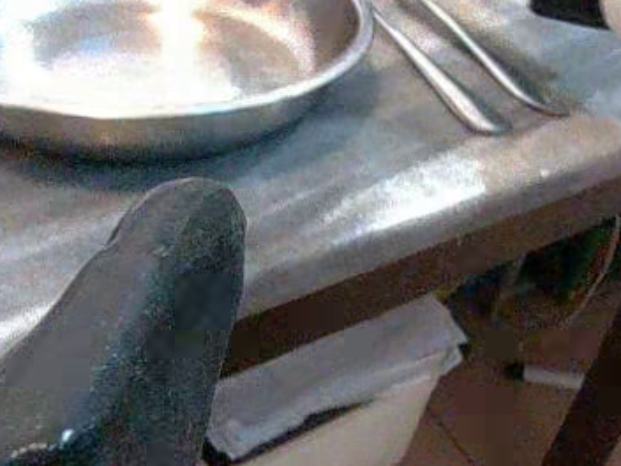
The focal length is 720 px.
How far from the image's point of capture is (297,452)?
2.572ft

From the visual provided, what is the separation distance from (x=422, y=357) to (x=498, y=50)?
0.54 metres

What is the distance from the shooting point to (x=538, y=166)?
0.24 meters

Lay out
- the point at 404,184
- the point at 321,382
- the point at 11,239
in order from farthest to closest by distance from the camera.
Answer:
the point at 321,382
the point at 404,184
the point at 11,239

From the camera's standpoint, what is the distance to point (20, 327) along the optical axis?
173mm

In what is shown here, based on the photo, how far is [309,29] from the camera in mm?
278

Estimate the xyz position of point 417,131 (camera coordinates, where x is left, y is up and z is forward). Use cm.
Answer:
(-3.8, 3.6, 25.0)

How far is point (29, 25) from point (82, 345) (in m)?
0.22

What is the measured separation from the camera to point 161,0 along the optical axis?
282 mm

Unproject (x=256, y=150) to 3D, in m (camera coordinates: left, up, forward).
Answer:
(0.017, 0.026, 0.231)

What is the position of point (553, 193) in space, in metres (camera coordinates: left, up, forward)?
(-0.085, 0.014, 0.242)

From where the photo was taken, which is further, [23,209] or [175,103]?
[175,103]

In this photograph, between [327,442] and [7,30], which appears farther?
[327,442]

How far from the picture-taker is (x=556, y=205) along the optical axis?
0.25 meters

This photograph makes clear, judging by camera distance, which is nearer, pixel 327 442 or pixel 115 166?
pixel 115 166

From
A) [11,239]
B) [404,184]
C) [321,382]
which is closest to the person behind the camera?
[11,239]

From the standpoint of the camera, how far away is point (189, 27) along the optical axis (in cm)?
27.8

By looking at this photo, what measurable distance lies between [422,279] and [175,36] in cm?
13.1

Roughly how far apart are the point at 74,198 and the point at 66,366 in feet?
0.49

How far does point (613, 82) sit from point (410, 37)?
0.09 meters

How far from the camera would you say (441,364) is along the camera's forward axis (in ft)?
2.68

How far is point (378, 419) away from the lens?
83.4 centimetres
